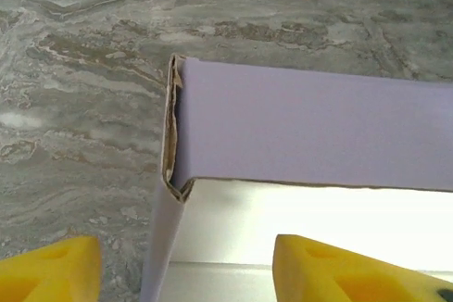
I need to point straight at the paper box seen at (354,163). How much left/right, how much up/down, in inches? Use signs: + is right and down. [1.5, -1.1]
